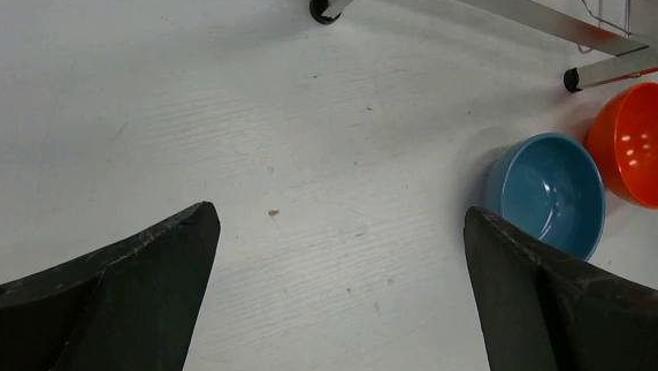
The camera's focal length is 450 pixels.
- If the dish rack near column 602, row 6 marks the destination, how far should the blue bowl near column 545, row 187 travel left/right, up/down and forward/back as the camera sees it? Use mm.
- Right by 82 millimetres, up by 182 millimetres, forward by 54 millimetres
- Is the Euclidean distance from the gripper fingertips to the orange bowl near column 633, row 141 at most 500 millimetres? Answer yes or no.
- Yes
